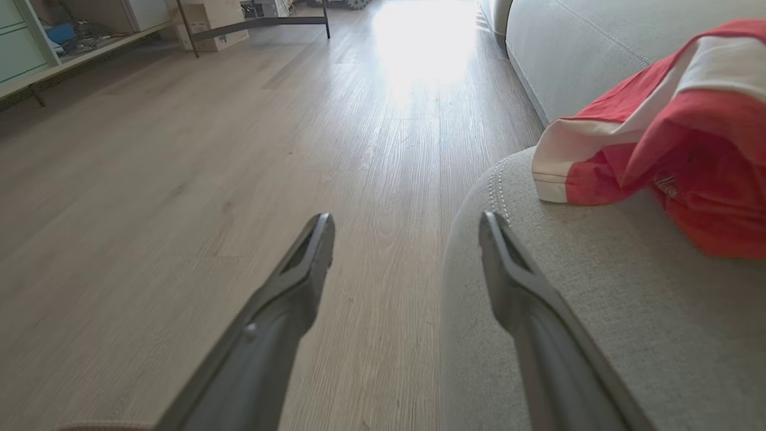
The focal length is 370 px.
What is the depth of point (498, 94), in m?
1.301
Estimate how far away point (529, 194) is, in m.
0.271
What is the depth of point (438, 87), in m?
1.387
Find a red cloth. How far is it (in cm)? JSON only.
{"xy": [733, 127], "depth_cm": 13.0}
